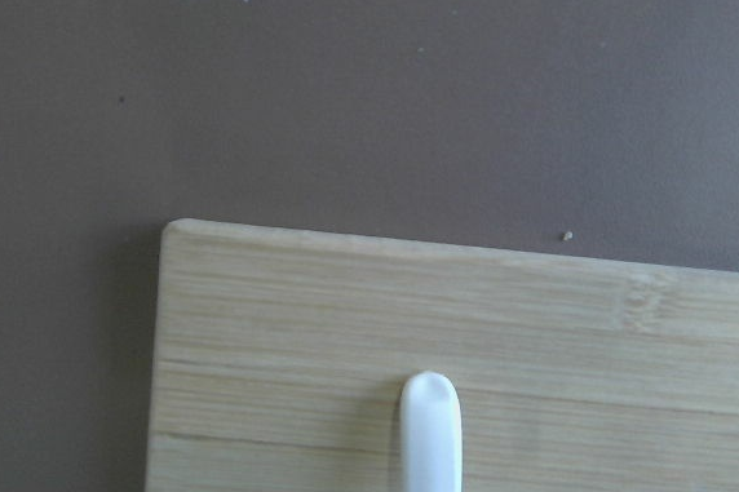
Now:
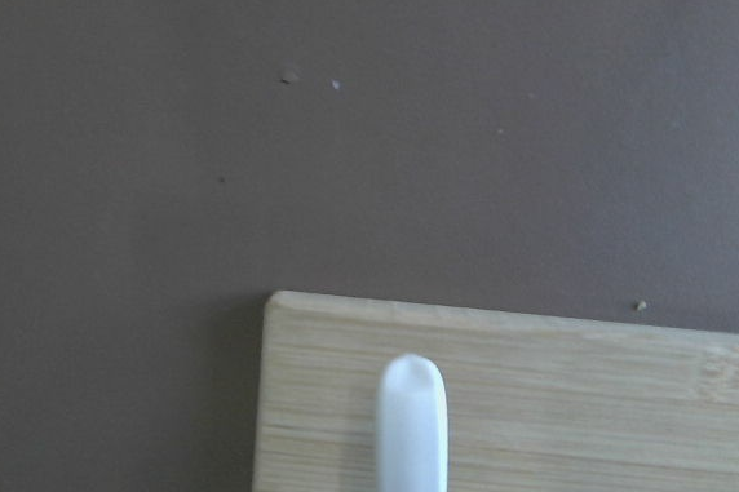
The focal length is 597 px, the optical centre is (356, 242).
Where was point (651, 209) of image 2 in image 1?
[578, 134]
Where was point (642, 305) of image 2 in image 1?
[569, 235]
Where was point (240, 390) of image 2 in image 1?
[142, 327]
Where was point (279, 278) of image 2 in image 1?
[184, 205]
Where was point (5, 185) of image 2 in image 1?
out of view
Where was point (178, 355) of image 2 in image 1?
[74, 289]
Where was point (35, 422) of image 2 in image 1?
out of view
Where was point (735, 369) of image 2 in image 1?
[661, 298]
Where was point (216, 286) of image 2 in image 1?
[113, 213]
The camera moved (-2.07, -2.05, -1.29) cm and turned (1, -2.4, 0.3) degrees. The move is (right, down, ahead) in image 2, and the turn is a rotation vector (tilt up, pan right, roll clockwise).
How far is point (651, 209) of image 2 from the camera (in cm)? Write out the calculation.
Match in image 1: (578, 134)
Lens distortion: small
Corrected for the turn = (578, 134) rotated by (-1, 2.4, -0.3) degrees = (606, 142)
Disparity in y = 142 − 209 = -67 px
Pixels from centre = 142 − 242 = -100 px
Depth = (focal length × move down − pixels from centre × move ahead) ÷ disparity = (597 × (-2.05) − (-100) × (-1.29)) ÷ (-67) = (-1223.85 − 129) ÷ (-67) = -1352.85 ÷ (-67) = 20.2 cm
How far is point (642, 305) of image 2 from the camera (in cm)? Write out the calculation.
Match in image 1: (569, 235)
Lens distortion: small
Corrected for the turn = (569, 235) rotated by (-1, 2.4, -0.3) degrees = (598, 244)
Disparity in y = 244 − 305 = -61 px
Pixels from centre = 244 − 242 = 2 px
Depth = (focal length × move down − pixels from centre × move ahead) ÷ disparity = (597 × (-2.05) − 2 × (-1.29)) ÷ (-61) = (-1223.85 − (-2.58)) ÷ (-61) = -1221.27 ÷ (-61) = 20.0 cm
